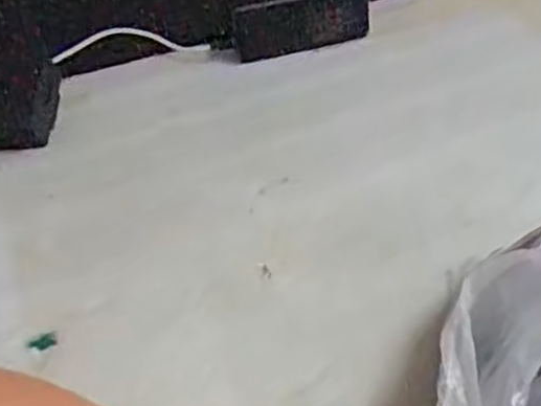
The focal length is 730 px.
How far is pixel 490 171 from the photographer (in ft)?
1.764

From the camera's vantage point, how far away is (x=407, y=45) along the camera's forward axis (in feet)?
2.302

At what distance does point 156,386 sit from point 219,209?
16.2 centimetres

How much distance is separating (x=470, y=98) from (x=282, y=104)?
0.526 feet

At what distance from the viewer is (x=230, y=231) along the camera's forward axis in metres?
0.498

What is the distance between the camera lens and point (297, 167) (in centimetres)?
55.1

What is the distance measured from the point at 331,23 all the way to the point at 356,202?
0.827ft

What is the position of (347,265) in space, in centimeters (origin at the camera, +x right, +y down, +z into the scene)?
(5.0, 4.0, 46.5)

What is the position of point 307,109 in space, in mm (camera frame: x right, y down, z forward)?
(31, -79, 619)

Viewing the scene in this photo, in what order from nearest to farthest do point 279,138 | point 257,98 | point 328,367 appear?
point 328,367
point 279,138
point 257,98

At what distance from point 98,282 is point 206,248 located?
72 millimetres

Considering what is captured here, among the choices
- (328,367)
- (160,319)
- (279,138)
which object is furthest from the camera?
(279,138)

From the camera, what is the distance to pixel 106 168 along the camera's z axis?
0.584 metres

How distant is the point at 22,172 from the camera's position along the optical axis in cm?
59.2

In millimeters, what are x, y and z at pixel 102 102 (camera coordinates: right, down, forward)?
(-153, -92, 675)

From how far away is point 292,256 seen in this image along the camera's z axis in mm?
471

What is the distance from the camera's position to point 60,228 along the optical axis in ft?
1.744

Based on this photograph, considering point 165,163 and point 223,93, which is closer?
point 165,163

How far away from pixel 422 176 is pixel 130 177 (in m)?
0.223

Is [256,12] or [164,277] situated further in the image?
[256,12]

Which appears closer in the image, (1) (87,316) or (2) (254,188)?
(1) (87,316)

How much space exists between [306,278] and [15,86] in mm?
319

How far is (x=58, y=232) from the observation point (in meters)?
0.528
